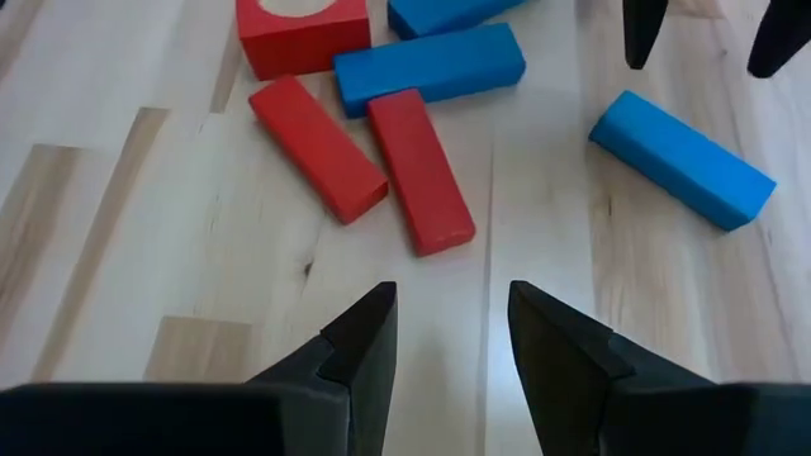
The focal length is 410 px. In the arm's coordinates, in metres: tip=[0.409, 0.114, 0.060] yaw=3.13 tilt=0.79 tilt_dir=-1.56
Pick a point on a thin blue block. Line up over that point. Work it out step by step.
Thin blue block: pixel (421, 18)
Going straight down, the gripper lands at: (442, 339)
Offset right in the picture ≈ -0.009 m
Offset up in the picture ≈ 0.155 m
Picture right, in the arm's axes = (cos(yaw), sin(yaw)) = (cos(3.13), sin(3.13)) = (-1.000, 0.012)
Picture up, in the arm's axes = (-sin(yaw), cos(yaw)) = (-0.012, -1.000)
Move = offset right * picture right + offset up * picture up = -0.009 * (-1.000, 0.012) + 0.155 * (-0.012, -1.000) = (0.007, -0.155) m
Goal = tip + move = (0.409, 0.114) + (0.007, -0.155) = (0.416, -0.041) m
Length of the move = sqrt(0.007^2 + (-0.155)^2) = 0.155 m
Lined up already (within 0.02 m)? 0.155 >= 0.02, so no
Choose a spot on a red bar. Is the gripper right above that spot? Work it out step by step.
Red bar: pixel (437, 214)
Going straight down, the gripper lands at: (442, 339)
Offset right in the picture ≈ -0.002 m
Offset up in the picture ≈ 0.047 m
Picture right, in the arm's axes = (cos(yaw), sin(yaw)) = (cos(3.13), sin(3.13)) = (-1.000, 0.012)
Picture up, in the arm's axes = (-sin(yaw), cos(yaw)) = (-0.012, -1.000)
Move = offset right * picture right + offset up * picture up = -0.002 * (-1.000, 0.012) + 0.047 * (-0.012, -1.000) = (0.001, -0.047) m
Goal = tip + move = (0.409, 0.114) + (0.001, -0.047) = (0.410, 0.067) m
Length of the move = sqrt(0.001^2 + (-0.047)^2) = 0.047 m
Lined up (within 0.02 m)? 0.047 >= 0.02, so no
